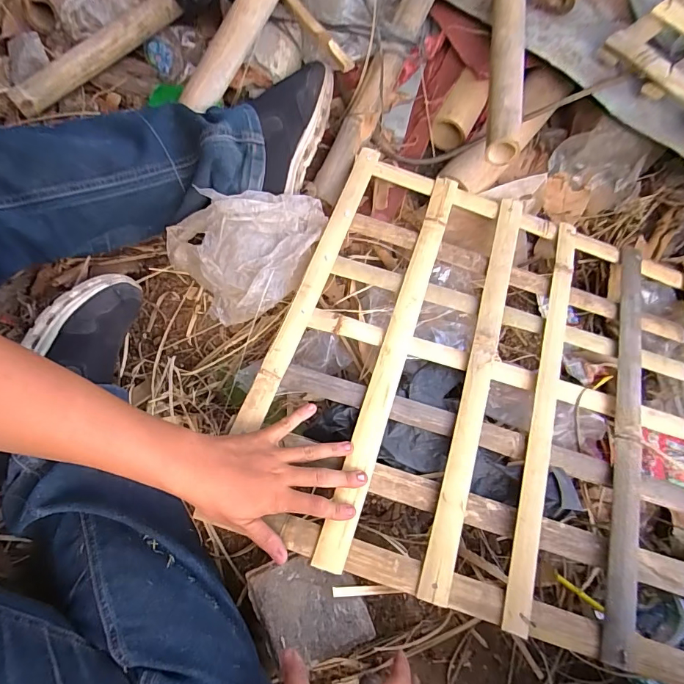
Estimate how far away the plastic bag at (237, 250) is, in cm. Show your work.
Endpoints: (166, 230), (323, 230)
Actual size ≈ 18.8 cm
Size in the image = 323 - 166 = 157 px
Focal length ≈ 420 px
Distance from the camera = focal length · actual size / size in the image = 420 · 18.8 / 157 = 50.3 cm
